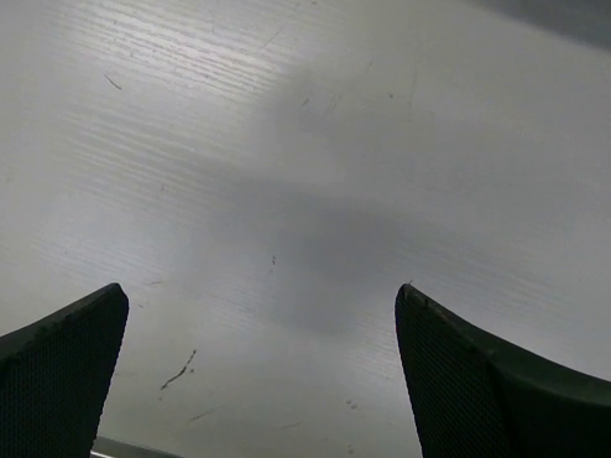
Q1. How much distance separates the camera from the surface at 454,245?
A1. 316 mm

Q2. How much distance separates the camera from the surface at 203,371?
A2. 333 mm

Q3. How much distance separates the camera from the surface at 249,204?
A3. 304 mm

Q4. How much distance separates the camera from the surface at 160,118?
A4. 287 mm

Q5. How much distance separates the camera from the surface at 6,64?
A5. 276 mm

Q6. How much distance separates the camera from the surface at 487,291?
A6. 325 mm

